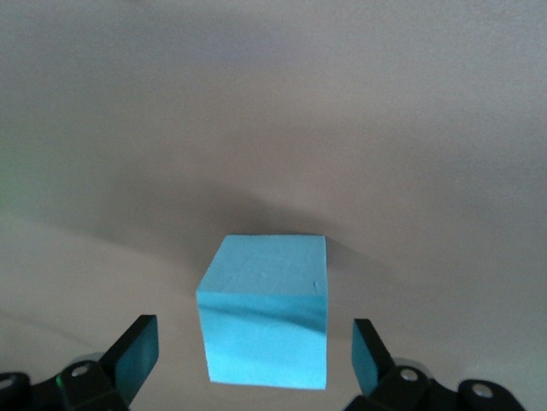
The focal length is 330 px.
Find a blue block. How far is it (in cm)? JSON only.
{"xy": [261, 294], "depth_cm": 14.9}
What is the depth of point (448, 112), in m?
0.150
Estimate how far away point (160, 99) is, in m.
0.169
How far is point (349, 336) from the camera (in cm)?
23.5
